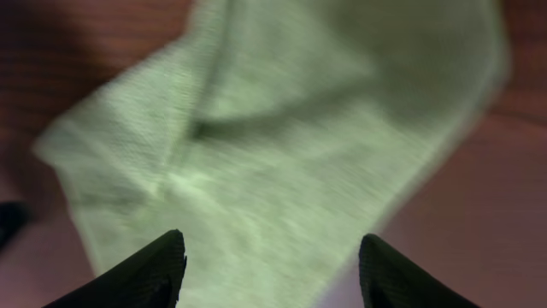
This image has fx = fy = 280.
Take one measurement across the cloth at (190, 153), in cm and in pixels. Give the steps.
Physical size ≈ 30.5 cm
Endpoints: (38, 153), (448, 153)
Apparent size = 448 − 38 = 410 px
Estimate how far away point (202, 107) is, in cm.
18.8
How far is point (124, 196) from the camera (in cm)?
22.1
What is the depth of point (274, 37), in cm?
16.7
